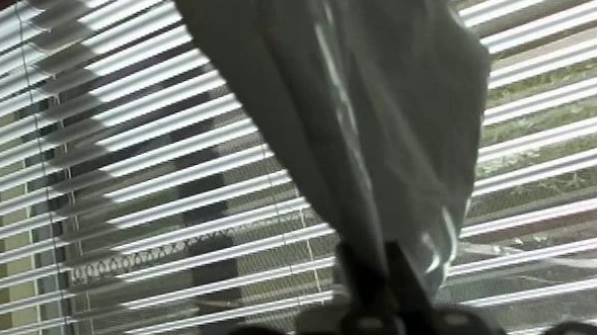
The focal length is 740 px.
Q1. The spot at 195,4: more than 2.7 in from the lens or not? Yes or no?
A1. yes

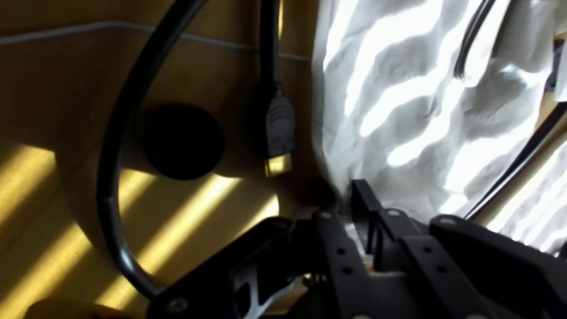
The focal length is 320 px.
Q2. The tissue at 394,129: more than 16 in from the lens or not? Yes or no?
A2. no

